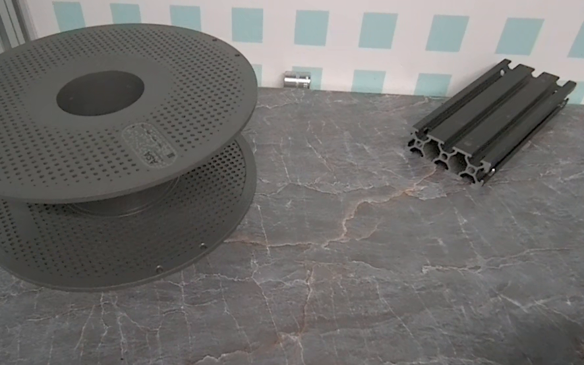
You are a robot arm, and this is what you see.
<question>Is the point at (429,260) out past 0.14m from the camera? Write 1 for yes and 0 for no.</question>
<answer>1</answer>
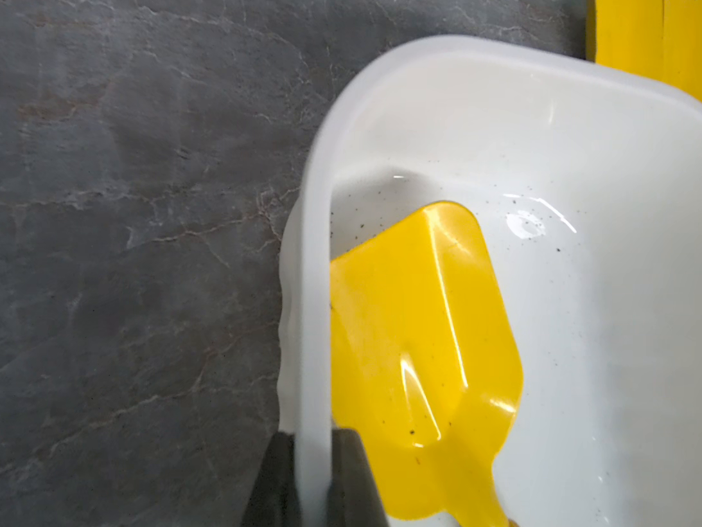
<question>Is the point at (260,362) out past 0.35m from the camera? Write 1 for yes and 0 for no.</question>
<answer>0</answer>
